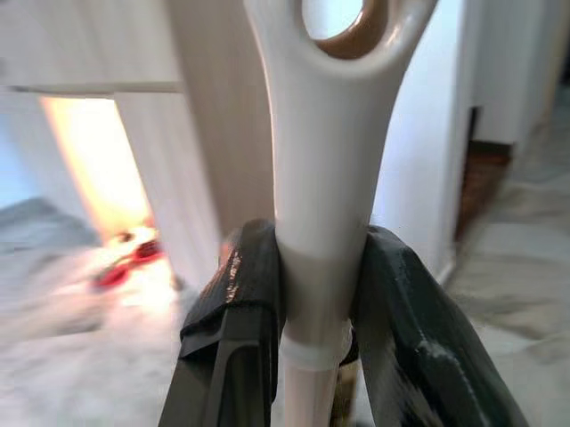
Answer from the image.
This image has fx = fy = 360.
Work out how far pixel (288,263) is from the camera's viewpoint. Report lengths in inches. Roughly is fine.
3 in
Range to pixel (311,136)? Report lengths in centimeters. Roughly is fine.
6 cm
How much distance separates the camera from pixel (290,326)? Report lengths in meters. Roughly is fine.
0.09 m
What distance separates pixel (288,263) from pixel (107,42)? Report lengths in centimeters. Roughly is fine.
107 cm
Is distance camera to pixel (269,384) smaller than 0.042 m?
no
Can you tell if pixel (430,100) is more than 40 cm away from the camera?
yes
